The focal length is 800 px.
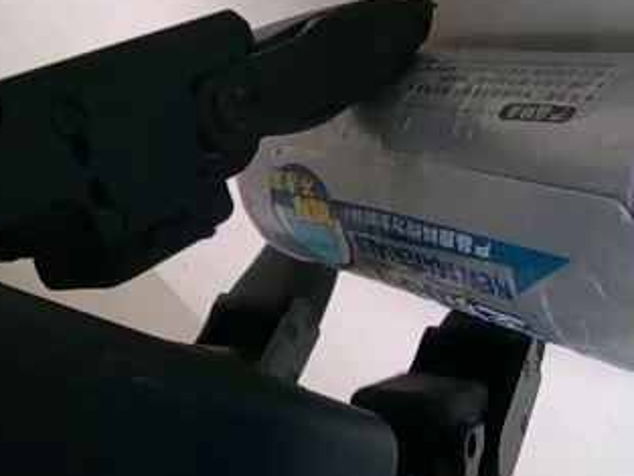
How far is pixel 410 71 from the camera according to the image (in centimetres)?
13.0

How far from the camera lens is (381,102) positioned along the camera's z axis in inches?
5.08

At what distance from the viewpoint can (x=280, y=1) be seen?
0.19 meters

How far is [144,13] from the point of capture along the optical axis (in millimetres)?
248
